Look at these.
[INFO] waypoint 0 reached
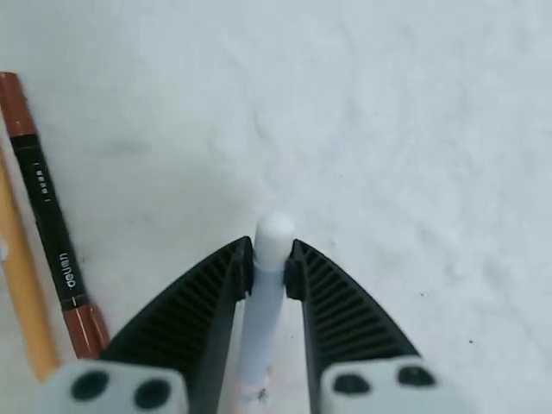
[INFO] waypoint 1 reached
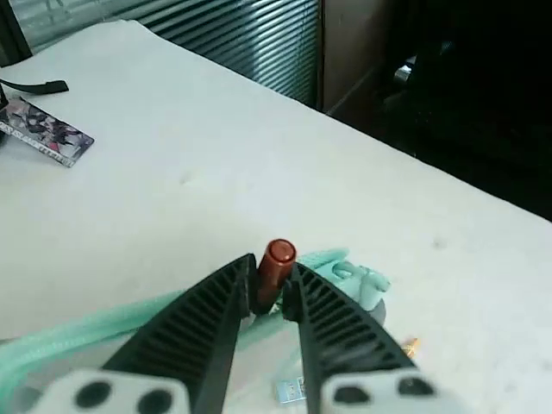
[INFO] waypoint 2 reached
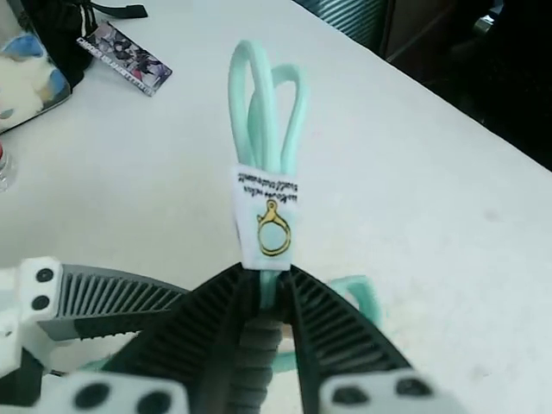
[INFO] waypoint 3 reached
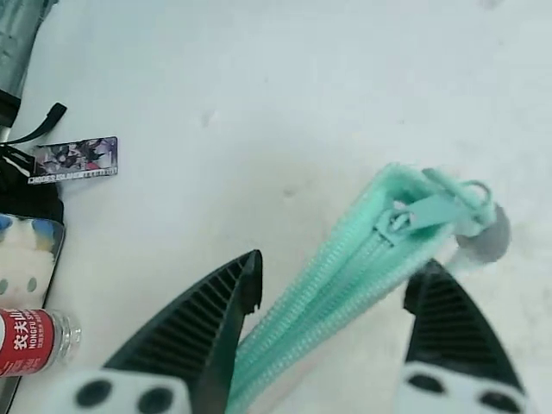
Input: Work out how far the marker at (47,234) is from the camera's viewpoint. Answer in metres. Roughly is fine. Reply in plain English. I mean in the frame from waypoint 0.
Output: I'd say 0.18m.
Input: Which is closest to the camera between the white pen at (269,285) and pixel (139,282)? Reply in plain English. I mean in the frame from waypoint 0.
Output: The white pen at (269,285) is nearer.
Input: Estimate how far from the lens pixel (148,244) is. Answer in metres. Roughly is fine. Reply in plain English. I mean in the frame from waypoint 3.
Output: 0.41m, roughly.
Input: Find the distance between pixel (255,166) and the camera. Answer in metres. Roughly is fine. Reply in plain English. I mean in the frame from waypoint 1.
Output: Depth: 0.45m.
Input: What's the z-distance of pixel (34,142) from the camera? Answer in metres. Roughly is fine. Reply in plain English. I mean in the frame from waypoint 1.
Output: Close to 0.43m.
